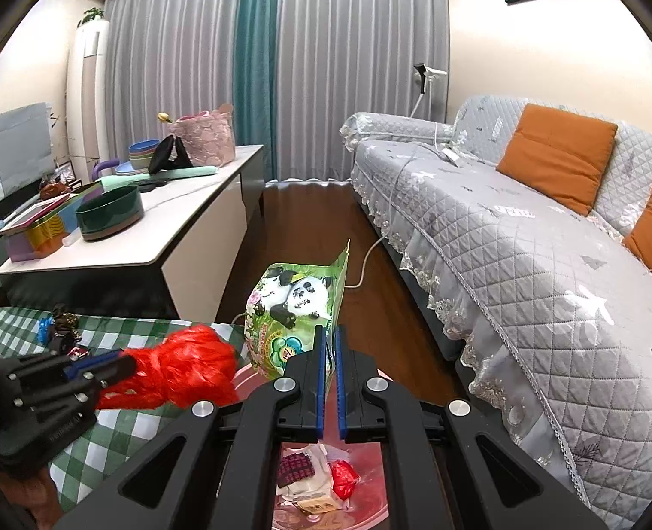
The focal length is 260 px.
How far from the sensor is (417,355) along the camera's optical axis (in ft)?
2.161

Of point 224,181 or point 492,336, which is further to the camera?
point 224,181

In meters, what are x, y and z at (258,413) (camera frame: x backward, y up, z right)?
(-0.064, -0.042, -0.019)

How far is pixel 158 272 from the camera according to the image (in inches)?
11.73

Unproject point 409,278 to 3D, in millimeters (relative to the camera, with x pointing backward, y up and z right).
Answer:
(-806, -42, 263)

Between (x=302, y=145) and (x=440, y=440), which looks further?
(x=302, y=145)

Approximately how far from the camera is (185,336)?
7.14 inches

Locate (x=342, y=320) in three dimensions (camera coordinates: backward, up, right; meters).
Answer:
(-0.782, -0.167, 0.050)

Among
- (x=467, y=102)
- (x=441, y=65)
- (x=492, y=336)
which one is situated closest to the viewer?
(x=492, y=336)

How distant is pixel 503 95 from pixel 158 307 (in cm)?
182.5

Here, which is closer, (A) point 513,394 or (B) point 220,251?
(A) point 513,394

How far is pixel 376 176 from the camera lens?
3.497ft

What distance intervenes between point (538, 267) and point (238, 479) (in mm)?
421

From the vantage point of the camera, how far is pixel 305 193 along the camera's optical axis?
186.9 cm

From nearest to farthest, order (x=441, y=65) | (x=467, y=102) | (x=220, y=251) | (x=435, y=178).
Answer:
1. (x=220, y=251)
2. (x=435, y=178)
3. (x=467, y=102)
4. (x=441, y=65)

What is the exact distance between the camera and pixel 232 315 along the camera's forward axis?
0.776m

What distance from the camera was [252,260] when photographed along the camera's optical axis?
41.71 inches

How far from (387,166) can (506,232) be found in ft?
2.110

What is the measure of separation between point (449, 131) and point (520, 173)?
0.842 m

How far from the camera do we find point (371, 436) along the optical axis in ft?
0.211

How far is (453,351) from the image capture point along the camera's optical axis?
0.556 meters

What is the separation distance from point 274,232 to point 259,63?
138.1cm

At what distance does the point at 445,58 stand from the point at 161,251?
2.428 meters
